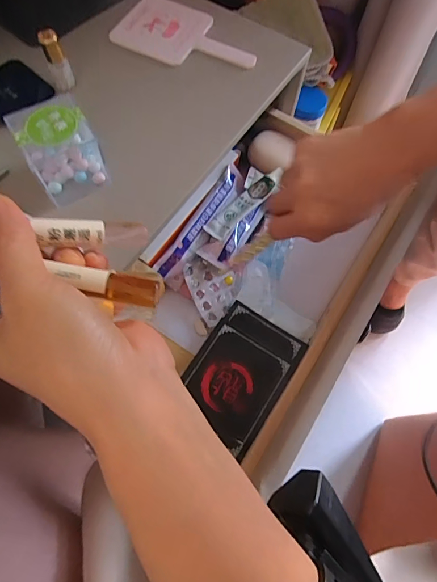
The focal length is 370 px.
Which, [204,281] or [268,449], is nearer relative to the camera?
[268,449]

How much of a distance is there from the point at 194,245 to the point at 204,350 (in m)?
0.12

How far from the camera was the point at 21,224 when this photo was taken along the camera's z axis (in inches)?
6.47

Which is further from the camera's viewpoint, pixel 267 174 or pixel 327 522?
pixel 267 174

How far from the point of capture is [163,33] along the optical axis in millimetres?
407

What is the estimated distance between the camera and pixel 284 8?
1.874 ft

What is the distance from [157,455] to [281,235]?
0.21m

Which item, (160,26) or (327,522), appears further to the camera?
(160,26)

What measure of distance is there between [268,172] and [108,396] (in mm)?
370

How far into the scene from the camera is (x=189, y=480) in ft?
0.47

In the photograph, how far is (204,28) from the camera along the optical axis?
405 mm

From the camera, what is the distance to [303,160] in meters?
0.27

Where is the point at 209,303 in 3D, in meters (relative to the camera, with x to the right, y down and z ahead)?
(-0.010, 0.014, 0.409)

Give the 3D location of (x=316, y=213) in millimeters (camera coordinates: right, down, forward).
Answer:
(72, -57, 269)

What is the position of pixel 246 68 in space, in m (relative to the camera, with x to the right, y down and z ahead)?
(0.030, -0.239, 0.394)

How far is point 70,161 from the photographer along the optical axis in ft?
1.05

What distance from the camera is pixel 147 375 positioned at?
0.502 feet

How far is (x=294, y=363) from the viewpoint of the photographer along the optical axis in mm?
362

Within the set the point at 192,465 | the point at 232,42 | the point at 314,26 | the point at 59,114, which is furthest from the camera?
the point at 314,26

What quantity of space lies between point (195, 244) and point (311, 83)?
1.190 ft

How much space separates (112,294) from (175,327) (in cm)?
24.0

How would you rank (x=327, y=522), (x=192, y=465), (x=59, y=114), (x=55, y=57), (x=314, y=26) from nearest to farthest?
(x=192, y=465), (x=327, y=522), (x=59, y=114), (x=55, y=57), (x=314, y=26)

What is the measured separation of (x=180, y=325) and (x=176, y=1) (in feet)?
1.21
